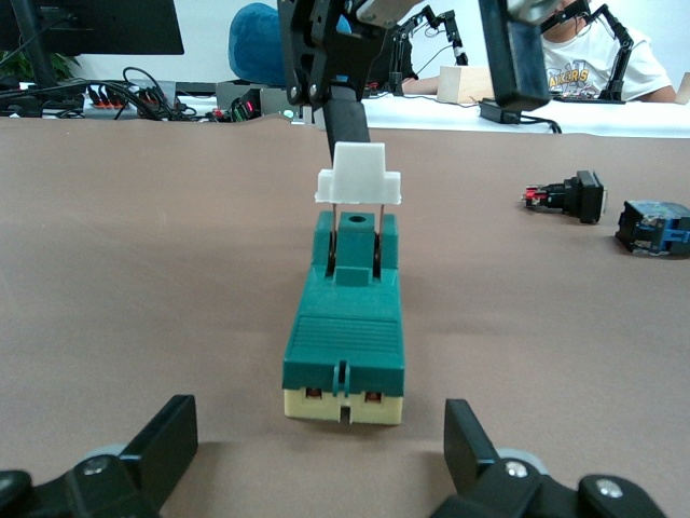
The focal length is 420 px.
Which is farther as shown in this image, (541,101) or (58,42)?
(58,42)

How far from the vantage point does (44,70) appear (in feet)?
3.013

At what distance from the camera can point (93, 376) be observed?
179 mm

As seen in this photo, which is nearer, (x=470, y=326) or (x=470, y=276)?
(x=470, y=326)

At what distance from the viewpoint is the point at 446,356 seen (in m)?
0.197

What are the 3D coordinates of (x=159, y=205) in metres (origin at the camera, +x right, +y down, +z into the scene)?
(-0.166, -0.051, 0.364)

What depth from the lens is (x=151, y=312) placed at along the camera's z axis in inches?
8.76

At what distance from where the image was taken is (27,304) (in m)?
0.224

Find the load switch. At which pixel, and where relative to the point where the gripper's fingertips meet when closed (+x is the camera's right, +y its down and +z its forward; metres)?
(346, 324), offset (0.010, -0.038, 0.003)

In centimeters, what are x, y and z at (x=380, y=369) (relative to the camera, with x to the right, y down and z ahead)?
(1.1, 3.7, 14.7)

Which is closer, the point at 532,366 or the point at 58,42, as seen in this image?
the point at 532,366

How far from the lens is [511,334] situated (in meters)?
0.214

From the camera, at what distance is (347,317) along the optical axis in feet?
0.563

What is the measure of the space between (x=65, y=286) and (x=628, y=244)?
0.382m

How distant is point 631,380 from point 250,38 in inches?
33.79

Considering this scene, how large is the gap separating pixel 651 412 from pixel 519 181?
0.337m

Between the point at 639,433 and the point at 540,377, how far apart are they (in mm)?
40

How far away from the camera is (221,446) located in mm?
150
